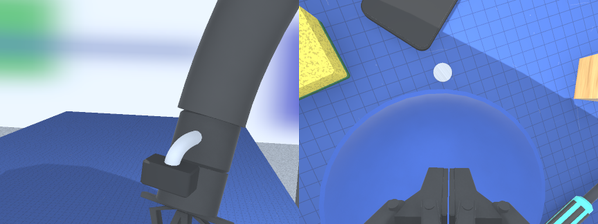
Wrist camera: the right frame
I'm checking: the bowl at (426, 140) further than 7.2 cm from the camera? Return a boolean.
True
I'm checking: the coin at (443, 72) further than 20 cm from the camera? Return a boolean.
False
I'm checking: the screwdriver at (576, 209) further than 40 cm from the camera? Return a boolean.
False
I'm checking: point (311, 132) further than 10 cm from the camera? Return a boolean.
True
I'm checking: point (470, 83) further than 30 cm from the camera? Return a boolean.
False
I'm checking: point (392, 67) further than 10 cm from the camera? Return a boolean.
True
